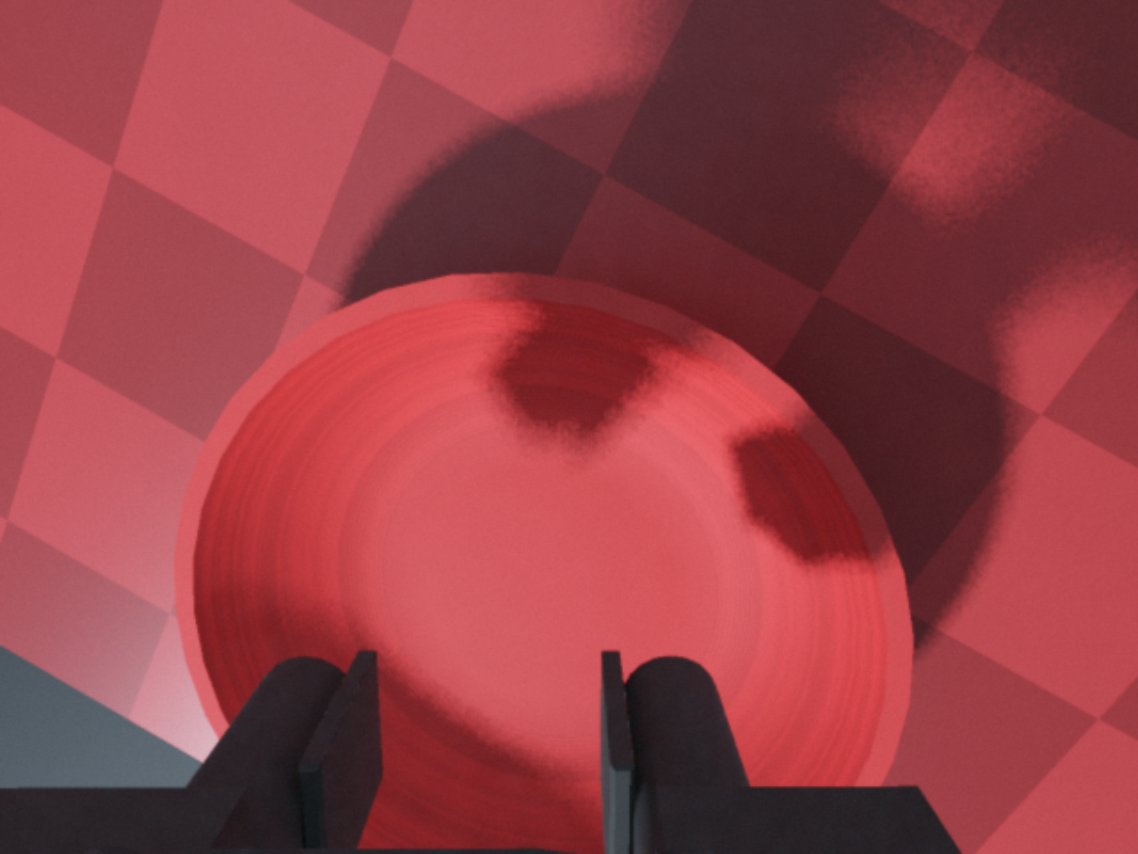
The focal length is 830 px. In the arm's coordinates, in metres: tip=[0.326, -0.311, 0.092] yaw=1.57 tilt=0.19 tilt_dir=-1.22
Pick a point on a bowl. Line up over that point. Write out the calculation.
Bowl: pixel (537, 548)
Going straight down, the gripper lands at: (541, 599)
Gap right in the image: about 0.000 m
Gap up in the image: about 0.008 m
Image right, in the arm's axes = (cos(yaw), sin(yaw)) = (cos(1.57), sin(1.57)) = (0.001, 1.000)
Image up, in the arm's axes = (-sin(yaw), cos(yaw)) = (-1.000, 0.001)
Move = gap right * image right + gap up * image up = 0.000 * (0.001, 1.000) + 0.008 * (-1.000, 0.001) = (-0.008, 0.000) m
Target = tip + move = (0.326, -0.311) + (-0.008, 0.000) = (0.318, -0.311) m
Distance to move = sqrt((-0.008)^2 + 0.000^2) = 0.008 m
Already lined up (within 0.02 m)? 0.008 < 0.02, so yes
